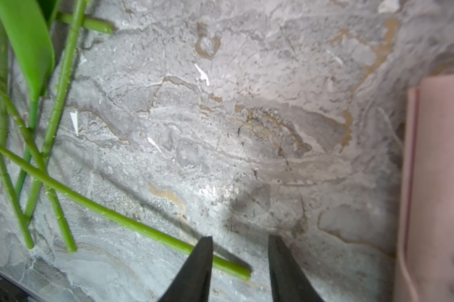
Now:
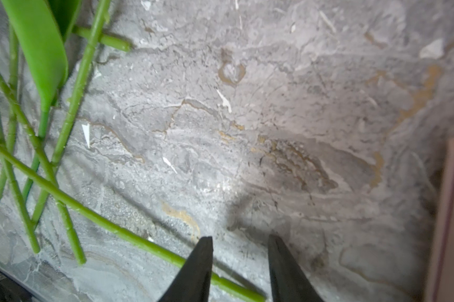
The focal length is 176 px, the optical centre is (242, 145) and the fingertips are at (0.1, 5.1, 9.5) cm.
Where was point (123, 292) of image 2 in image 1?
[116, 281]
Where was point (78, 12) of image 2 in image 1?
out of view
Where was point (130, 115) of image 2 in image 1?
[115, 98]
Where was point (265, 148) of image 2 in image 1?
[242, 118]
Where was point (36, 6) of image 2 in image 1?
out of view
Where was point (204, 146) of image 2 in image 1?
[186, 122]
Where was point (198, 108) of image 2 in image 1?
[178, 84]
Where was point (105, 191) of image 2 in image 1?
[94, 178]
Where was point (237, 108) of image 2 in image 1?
[214, 80]
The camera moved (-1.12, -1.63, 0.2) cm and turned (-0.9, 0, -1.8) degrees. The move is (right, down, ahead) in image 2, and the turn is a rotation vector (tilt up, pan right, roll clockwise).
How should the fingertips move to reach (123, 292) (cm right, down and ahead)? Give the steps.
In image 1: (116, 281)
Lens distortion: small
Without the rotation = (116, 281) rotated by (0.9, 0, 1.8) degrees = (113, 273)
Parallax in y = 273 − 292 = -19 px
Pixels from centre = 273 − 145 = 128 px
Depth = (focal length × move down − pixels from centre × move ahead) / parallax = (176 × (-1.63) − 128 × 0.2) / (-19) = (-286.88 − 25.6) / (-19) = -312.48 / (-19) = 16.4 cm
Right of the camera ≈ -11.0 cm
Down from the camera ≈ 12.9 cm
From the fingertips = (right, down, depth) − fingertips = (-11.0, 12.9, 16.4) − (0.1, 5.1, 9.5) = (-11.1, 7.8, 6.9) cm
Between the fingers? no
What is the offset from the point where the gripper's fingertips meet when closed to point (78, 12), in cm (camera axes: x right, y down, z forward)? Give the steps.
In image 1: out of view, so can't triangulate
Depth by eye ≈ 10.8 cm
Right of the camera ≈ -10.1 cm
Down from the camera ≈ -7.7 cm
From the fingertips = (right, down, depth) − fingertips = (-10.1, -7.7, 10.8) − (0.1, 5.1, 9.5) = (-10.2, -12.8, 1.3) cm
Between the fingers? no
